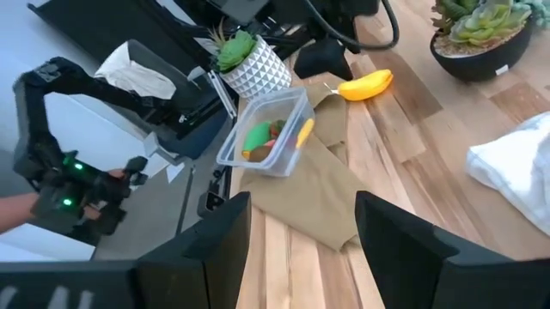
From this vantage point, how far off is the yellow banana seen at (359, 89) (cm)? The camera is 46.0 cm from the yellow banana seen at (359, 89).
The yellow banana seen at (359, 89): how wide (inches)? I'd estimate 1.4 in.
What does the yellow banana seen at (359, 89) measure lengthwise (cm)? Somewhere around 8.6 cm.
